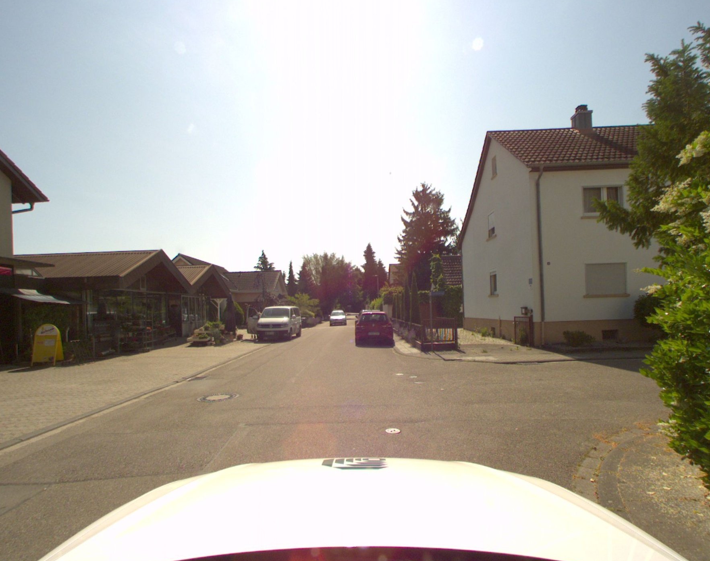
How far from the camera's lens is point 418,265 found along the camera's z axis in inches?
2155

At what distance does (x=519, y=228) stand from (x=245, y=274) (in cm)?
3806

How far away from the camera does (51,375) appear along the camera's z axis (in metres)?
10.8

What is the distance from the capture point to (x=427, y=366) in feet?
34.1

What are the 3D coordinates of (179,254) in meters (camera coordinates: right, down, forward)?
(-17.97, -2.52, 40.05)

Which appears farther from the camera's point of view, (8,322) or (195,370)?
(8,322)

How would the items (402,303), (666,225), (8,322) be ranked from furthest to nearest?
(402,303)
(8,322)
(666,225)

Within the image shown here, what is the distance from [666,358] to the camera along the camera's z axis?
302 centimetres

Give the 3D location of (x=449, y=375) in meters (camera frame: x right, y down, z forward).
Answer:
(2.18, 2.17, 8.87)

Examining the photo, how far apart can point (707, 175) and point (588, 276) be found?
12495mm

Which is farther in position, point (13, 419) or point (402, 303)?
point (402, 303)

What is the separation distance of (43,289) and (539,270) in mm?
19355

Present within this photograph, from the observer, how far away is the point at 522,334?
14.8m

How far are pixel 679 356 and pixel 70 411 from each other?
8.45m

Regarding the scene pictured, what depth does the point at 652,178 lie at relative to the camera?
4160 millimetres

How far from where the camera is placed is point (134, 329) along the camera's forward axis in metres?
16.6

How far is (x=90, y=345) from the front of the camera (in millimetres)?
15432

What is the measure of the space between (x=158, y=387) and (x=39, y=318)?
845cm

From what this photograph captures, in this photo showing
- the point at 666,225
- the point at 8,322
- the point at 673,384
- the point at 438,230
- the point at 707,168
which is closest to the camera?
the point at 673,384

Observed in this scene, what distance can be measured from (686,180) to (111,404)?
8777 millimetres

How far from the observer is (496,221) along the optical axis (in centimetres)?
1805

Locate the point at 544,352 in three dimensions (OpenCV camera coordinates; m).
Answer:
(6.06, 2.29, 12.42)

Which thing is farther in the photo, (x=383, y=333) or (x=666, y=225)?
(x=383, y=333)
